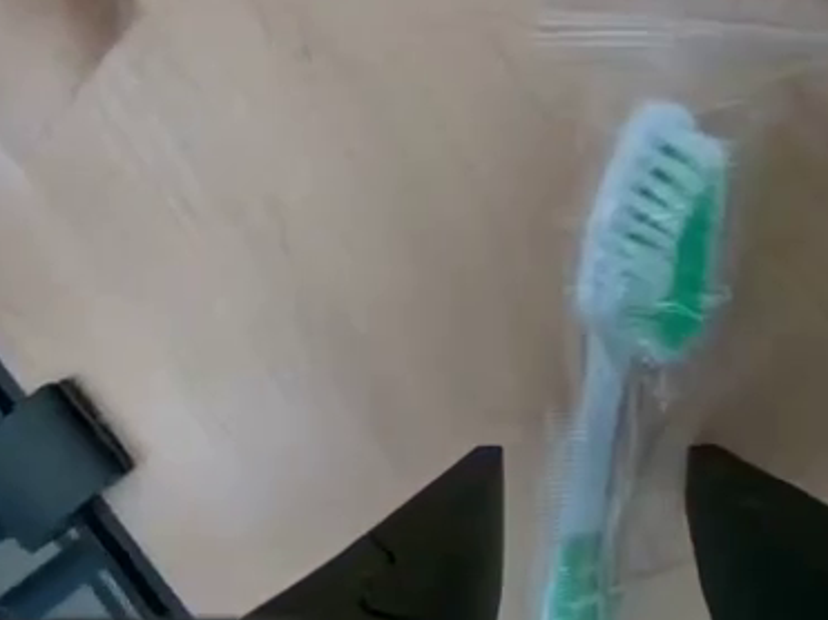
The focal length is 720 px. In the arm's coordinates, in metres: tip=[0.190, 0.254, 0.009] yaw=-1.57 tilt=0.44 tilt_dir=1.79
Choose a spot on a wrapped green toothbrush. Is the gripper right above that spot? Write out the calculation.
Wrapped green toothbrush: at (639, 279)
Going straight down, the gripper lands at: (605, 456)
Gap right in the picture ≈ 0.002 m
Gap up in the picture ≈ 0.029 m
Picture right, in the arm's axes = (cos(yaw), sin(yaw)) = (cos(-1.57), sin(-1.57)) = (0.001, -1.000)
Picture up, in the arm's axes = (-sin(yaw), cos(yaw)) = (1.000, 0.001)
Move = gap right × picture right + gap up × picture up = 0.002 × (0.001, -1.000) + 0.029 × (1.000, 0.001) = (0.029, -0.002) m
New position = tip + move = (0.190, 0.254) + (0.029, -0.002) = (0.219, 0.252) m
Distance to move = √(0.029² + (-0.002)²) = 0.029 m
Lined up (within 0.02 m)? 0.029 ≥ 0.02, so no
